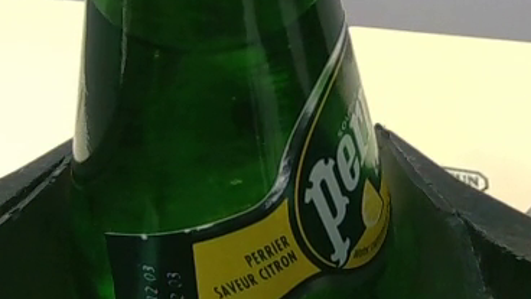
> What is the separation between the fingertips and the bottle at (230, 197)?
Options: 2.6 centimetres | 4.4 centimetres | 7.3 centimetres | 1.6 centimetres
7.3 centimetres
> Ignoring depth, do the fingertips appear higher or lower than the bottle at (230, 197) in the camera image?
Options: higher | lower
higher
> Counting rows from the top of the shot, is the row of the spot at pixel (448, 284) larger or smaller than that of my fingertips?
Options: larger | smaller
larger
